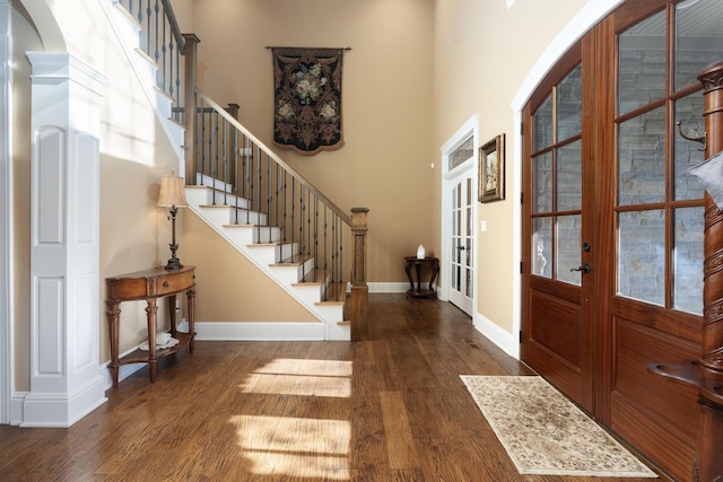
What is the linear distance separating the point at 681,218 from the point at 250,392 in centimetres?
266

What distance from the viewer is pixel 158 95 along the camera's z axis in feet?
12.1

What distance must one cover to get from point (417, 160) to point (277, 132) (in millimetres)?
2391

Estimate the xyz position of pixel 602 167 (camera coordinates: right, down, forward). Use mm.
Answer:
(1383, -421, 2330)

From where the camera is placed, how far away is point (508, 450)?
204 centimetres

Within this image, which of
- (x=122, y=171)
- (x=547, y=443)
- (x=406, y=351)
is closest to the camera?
(x=547, y=443)

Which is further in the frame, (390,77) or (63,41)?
(390,77)

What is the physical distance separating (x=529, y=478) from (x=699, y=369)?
35.7 inches

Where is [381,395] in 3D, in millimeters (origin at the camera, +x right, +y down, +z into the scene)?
(133, 1042, 2736)

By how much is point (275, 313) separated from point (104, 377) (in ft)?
5.33

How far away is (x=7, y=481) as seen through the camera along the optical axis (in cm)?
180

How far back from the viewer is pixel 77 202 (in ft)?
7.95

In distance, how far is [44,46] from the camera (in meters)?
2.30

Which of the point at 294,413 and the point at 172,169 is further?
the point at 172,169

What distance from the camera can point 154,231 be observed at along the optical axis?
3.54 m

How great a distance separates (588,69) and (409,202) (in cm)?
450

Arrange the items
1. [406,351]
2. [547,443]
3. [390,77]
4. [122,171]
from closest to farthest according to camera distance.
[547,443]
[122,171]
[406,351]
[390,77]

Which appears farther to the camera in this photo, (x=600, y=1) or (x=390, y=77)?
(x=390, y=77)

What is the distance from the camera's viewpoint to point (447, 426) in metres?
2.31

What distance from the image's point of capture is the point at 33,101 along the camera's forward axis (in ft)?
7.52

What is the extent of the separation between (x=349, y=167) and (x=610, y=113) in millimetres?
4885

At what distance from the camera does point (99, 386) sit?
8.59ft

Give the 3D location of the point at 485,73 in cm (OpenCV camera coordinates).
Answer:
(131, -177, 431)
